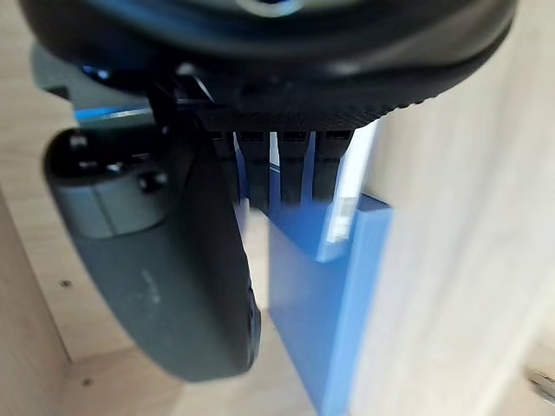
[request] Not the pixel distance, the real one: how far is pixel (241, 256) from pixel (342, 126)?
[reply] 4.9 cm.
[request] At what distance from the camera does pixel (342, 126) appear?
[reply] 7.8 cm.
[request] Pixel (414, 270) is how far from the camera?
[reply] 20.1 cm.
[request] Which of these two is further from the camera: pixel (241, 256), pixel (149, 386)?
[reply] Pixel (149, 386).
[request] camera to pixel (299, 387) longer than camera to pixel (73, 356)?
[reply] No.
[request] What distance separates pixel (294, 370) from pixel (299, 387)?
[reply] 2.3 cm.
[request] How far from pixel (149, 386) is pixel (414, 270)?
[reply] 38.9 cm.
